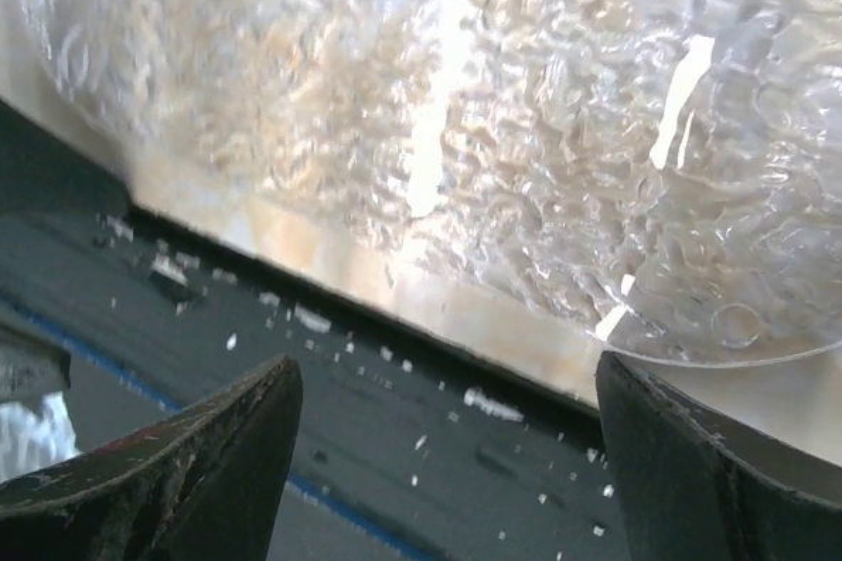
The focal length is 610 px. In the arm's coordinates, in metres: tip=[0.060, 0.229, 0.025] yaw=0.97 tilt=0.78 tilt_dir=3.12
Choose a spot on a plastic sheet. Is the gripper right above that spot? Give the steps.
Plastic sheet: pixel (692, 136)
Where the gripper would land: (484, 343)
Offset right in the picture ≈ 0.048 m
Offset up in the picture ≈ 0.055 m
Picture right, in the arm's axes = (cos(yaw), sin(yaw)) = (cos(0.97), sin(0.97)) = (0.565, 0.825)
Picture up, in the arm's axes = (-sin(yaw), cos(yaw)) = (-0.825, 0.565)
Move = offset right × picture right + offset up × picture up = 0.048 × (0.565, 0.825) + 0.055 × (-0.825, 0.565) = (-0.018, 0.071) m
Goal = tip + move = (0.060, 0.229) + (-0.018, 0.071) = (0.042, 0.300) m
Length of the move = √((-0.018)² + 0.071²) = 0.073 m
Lined up (within 0.02 m)? 0.073 ≥ 0.02, so no
